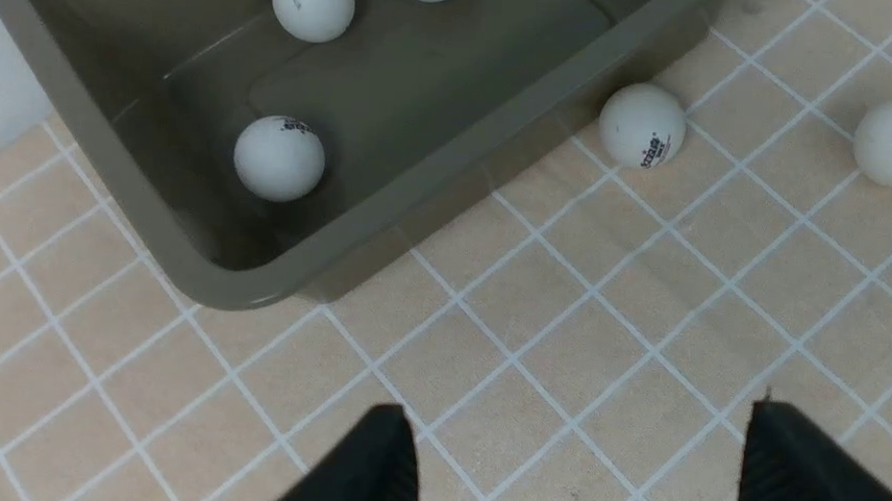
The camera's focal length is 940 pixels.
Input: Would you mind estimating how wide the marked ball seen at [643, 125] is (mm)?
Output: 40 mm
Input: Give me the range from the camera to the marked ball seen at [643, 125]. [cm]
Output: 42.0 cm
